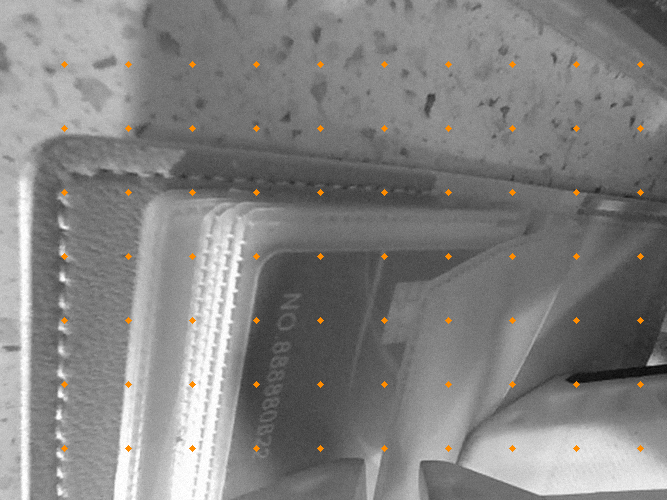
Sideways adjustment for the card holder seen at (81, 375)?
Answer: left: 1.6 inches
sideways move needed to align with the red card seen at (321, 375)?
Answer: left: 0.4 inches
